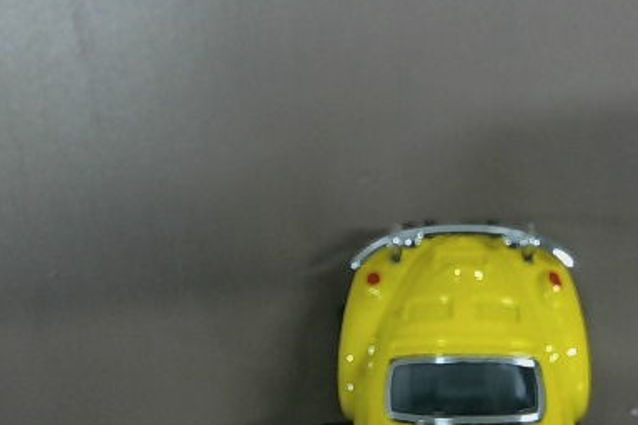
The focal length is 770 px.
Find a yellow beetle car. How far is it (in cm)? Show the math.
Position in the image: (463, 339)
Edges: (342, 408), (585, 408)
Size in the image = 585 − 342 = 243 px
True size ≈ 4.3 cm
Distance from the camera = focal length × true size ÷ size in the image = 770 × 4.3 ÷ 243 = 13.6 cm
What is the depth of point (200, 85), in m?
0.153
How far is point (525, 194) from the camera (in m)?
0.152
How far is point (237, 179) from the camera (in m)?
0.156
